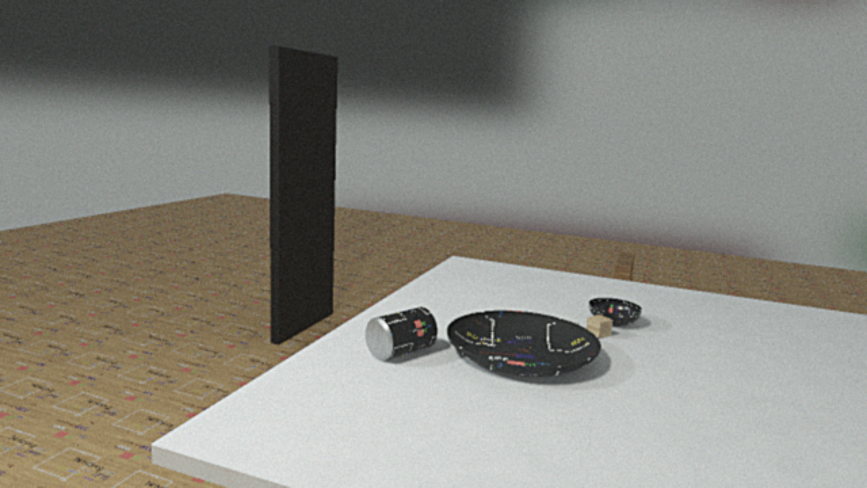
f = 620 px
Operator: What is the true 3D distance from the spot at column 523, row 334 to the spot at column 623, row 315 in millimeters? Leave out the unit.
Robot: 213
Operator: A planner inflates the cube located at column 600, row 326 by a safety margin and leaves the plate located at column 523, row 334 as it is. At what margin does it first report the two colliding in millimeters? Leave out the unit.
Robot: 54
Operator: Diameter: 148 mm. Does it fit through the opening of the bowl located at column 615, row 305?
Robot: no
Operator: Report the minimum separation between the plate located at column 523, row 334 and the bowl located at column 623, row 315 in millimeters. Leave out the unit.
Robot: 106
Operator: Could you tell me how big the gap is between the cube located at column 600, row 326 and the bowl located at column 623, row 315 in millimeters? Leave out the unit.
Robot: 17
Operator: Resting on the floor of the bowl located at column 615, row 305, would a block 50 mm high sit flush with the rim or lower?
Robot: no
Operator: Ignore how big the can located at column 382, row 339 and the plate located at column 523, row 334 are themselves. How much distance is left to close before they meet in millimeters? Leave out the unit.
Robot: 15
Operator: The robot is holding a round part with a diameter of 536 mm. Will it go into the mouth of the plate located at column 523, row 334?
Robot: no
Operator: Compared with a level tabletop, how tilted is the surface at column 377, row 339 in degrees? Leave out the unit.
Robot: 90
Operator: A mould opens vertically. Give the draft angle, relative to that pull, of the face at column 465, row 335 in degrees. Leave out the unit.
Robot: 58
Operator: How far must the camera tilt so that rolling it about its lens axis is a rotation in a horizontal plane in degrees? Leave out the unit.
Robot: 77
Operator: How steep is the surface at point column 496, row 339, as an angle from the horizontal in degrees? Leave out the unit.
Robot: 2
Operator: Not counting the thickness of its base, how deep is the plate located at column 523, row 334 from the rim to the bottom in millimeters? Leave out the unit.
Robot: 34
